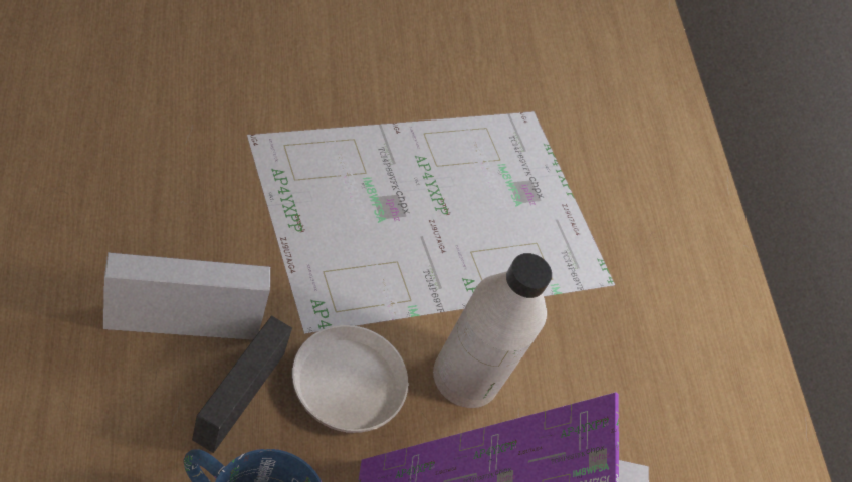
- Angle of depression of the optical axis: 52 degrees
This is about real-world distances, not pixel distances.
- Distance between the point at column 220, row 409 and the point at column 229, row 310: 8.3 centimetres
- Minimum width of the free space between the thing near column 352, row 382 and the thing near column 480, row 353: 2.7 centimetres
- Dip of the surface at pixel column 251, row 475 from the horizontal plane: 87 degrees
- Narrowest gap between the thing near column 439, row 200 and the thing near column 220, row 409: 2.6 centimetres
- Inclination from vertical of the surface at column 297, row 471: 2 degrees
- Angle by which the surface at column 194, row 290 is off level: 90 degrees
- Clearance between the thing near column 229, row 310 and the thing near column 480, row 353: 14.6 centimetres
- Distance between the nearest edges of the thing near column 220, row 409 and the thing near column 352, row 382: 1.0 centimetres
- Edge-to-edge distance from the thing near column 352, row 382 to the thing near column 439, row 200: 0.9 centimetres
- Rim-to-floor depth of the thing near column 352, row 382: 1.1 centimetres
